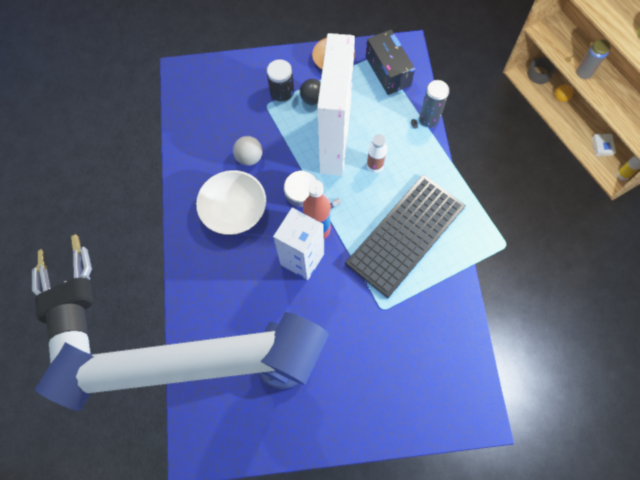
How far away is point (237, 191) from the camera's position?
1.404 metres

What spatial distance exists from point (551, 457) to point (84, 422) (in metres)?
1.594

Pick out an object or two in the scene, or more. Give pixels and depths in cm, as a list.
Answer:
- can (298, 187): 136.8 cm

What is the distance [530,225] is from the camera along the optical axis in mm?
2204

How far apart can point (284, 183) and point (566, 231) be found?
4.332 ft

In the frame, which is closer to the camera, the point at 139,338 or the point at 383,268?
the point at 383,268

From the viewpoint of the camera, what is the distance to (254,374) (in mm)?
1253

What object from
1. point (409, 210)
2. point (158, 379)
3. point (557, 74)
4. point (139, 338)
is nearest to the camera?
point (158, 379)

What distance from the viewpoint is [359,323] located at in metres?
1.288

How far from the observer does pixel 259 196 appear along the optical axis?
1.379 meters

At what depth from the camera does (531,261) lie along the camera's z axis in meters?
2.153

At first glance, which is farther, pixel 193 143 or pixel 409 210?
pixel 193 143

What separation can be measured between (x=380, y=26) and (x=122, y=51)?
45.33 inches

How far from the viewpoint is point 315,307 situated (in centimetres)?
130.3

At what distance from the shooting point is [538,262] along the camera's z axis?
7.058ft

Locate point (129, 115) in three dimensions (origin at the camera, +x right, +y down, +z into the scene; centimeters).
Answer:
(-80.4, -52.6, 241.1)

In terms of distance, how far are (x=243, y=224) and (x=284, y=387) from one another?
39.9 cm

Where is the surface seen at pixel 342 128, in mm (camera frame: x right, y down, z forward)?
(48, -236, 1211)
